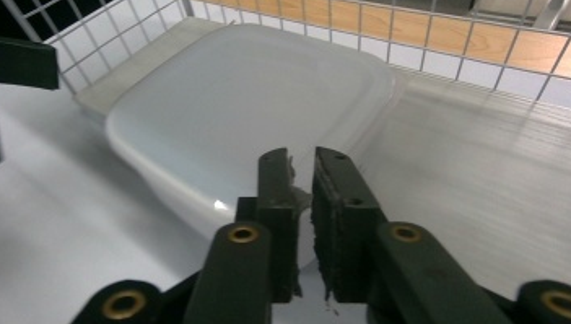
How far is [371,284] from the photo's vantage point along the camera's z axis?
0.238 ft

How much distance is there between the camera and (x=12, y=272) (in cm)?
21.8

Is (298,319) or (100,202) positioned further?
(100,202)

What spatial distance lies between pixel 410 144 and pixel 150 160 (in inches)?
6.05

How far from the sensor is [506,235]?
178 mm

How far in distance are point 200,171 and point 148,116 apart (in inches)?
2.06

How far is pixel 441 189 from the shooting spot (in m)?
0.199

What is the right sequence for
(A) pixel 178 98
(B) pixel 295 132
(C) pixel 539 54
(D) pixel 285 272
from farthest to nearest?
(C) pixel 539 54, (A) pixel 178 98, (B) pixel 295 132, (D) pixel 285 272

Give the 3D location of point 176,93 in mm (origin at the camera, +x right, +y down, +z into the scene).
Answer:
(-57, -35, 181)

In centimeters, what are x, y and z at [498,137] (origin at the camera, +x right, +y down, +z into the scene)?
(12.8, -1.5, 21.7)

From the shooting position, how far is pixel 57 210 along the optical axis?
24.5 centimetres

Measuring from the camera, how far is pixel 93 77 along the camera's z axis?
13.58 inches

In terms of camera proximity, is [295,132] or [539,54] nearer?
[295,132]

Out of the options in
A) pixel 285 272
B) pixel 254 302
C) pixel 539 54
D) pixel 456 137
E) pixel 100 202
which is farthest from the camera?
pixel 539 54

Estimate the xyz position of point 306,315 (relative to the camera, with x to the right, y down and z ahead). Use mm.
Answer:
(11, 78, 181)

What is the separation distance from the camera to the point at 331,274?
0.254 ft

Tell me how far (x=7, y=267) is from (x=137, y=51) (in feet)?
0.781

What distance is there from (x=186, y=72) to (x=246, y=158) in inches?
2.98

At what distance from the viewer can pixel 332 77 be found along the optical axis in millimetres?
177

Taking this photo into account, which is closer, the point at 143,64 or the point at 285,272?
the point at 285,272

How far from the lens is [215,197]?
0.129 metres

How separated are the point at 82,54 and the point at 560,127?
0.432 m

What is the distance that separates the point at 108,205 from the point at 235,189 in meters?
0.155
